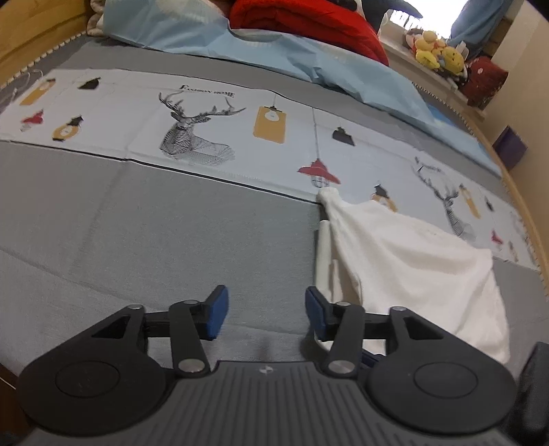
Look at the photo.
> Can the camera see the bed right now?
yes
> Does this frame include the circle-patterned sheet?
no
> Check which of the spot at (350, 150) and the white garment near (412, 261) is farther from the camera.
the spot at (350, 150)
